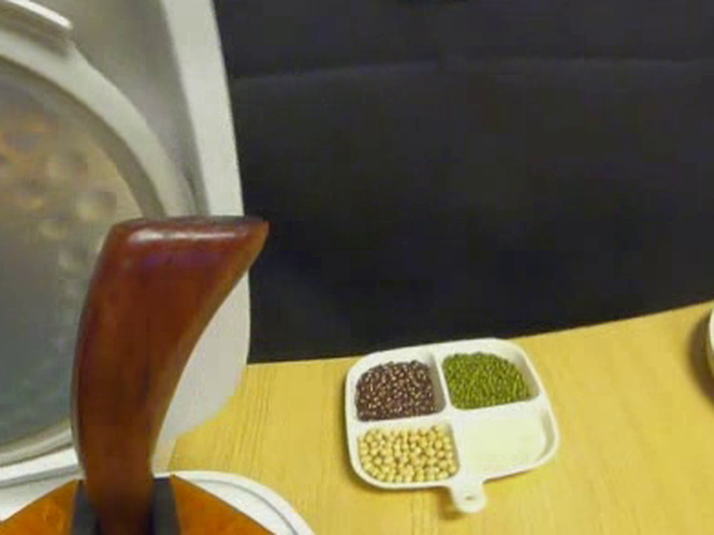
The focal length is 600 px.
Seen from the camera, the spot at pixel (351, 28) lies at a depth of 44.4 cm.
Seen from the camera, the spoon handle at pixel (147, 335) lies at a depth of 9.4 cm.
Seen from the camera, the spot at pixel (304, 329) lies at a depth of 59.7 cm.
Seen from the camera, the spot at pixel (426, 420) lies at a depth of 43.2 cm.
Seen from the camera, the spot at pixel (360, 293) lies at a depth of 58.1 cm.
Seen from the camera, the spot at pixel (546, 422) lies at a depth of 41.8 cm.
